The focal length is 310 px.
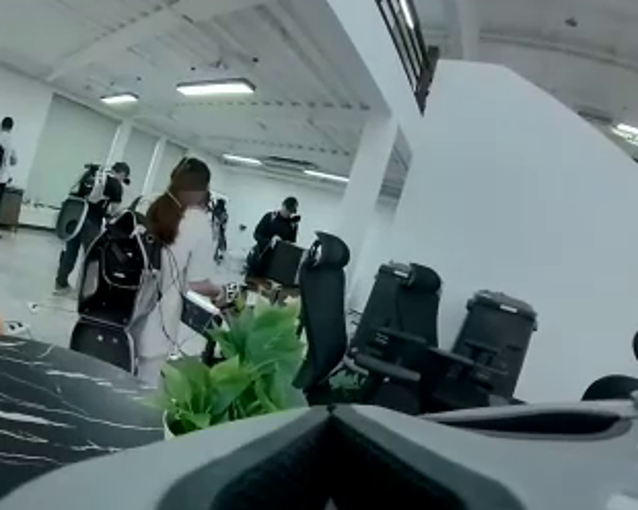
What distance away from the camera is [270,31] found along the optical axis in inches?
89.76

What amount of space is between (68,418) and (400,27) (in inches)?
147.33

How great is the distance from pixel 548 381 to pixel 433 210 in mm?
2348

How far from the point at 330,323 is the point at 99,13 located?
3.590 m

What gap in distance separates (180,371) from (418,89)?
4.258 meters

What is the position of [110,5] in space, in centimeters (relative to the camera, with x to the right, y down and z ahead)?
(-194.5, -231.6, 210.6)

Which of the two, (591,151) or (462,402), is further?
(591,151)

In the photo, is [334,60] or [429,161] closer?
[334,60]

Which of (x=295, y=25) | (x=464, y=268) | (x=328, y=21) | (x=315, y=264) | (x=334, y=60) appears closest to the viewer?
(x=315, y=264)

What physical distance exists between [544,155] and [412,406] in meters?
3.231

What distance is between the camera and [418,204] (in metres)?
3.512

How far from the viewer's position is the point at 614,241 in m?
2.625

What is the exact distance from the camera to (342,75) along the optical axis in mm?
2723

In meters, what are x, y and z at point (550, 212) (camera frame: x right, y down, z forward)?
(2.534, -0.476, 2.898)

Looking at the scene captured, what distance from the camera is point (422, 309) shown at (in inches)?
75.57

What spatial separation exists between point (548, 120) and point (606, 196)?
3.623 ft

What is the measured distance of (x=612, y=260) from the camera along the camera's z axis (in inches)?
103.23

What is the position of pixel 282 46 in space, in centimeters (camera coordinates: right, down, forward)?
(-33.2, -186.8, 246.9)

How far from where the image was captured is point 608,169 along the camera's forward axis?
2.682 meters

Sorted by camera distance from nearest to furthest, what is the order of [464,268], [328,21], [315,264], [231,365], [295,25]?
[231,365] → [315,264] → [328,21] → [295,25] → [464,268]

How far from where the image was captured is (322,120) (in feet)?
12.166

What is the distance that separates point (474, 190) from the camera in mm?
3247

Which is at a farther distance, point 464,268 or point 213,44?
point 464,268
